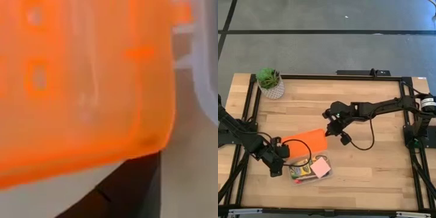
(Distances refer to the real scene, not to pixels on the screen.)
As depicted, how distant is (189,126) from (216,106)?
0.043ft

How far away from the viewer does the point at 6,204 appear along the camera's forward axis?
0.491 feet

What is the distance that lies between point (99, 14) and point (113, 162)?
0.186 ft

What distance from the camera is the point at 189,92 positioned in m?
0.148

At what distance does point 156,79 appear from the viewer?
0.145m

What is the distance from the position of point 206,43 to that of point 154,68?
0.074 feet

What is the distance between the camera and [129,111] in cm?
14.7

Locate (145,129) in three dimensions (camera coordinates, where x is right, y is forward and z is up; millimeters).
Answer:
(14, 146, -8)

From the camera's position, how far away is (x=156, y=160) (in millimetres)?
93

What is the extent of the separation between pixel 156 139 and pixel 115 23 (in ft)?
0.153

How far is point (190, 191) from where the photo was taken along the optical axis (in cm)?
14.3

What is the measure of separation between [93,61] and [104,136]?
29 mm

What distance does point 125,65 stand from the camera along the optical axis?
0.145 meters

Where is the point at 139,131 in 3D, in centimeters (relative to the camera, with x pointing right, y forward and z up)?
(1.2, 14.7, -0.9)

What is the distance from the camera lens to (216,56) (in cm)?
14.2

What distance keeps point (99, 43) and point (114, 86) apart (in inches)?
0.68

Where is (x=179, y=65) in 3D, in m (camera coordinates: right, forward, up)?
(0.028, 0.148, 0.017)

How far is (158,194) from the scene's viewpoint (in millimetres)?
99
